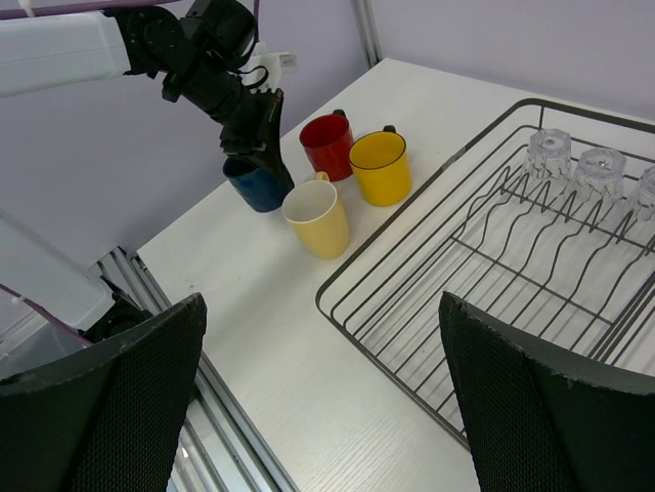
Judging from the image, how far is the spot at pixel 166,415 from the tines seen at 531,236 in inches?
Approximately 20.5 inches.
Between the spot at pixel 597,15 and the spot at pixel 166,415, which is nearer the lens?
It's the spot at pixel 166,415.
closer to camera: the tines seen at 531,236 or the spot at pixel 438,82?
The tines seen at 531,236 is closer.
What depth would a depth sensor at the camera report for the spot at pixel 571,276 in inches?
The depth is 18.6 inches.
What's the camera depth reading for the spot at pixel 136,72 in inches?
About 15.5 inches.
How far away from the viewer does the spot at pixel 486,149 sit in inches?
It's 25.5 inches away.
